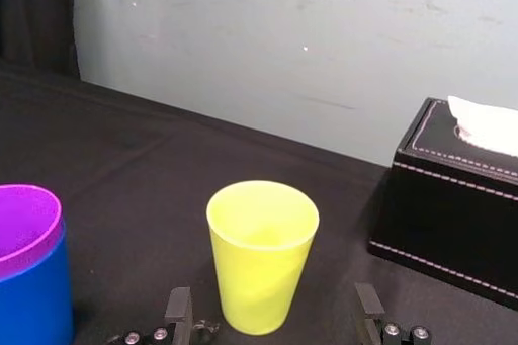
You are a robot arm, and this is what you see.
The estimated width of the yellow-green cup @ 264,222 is 5.3 cm.
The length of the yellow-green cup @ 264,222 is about 9.2 cm.
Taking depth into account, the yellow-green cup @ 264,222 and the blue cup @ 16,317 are 14.6 cm apart.
